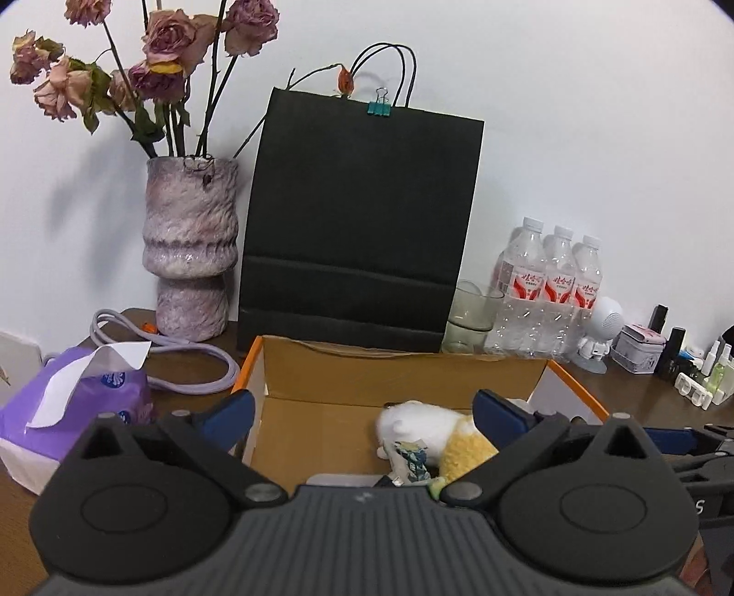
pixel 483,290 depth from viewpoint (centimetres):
53.0
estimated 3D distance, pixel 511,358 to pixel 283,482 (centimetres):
26.4
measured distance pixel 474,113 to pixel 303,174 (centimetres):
28.1
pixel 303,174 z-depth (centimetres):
35.5
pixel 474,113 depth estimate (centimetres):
43.1
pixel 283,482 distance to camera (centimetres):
24.2
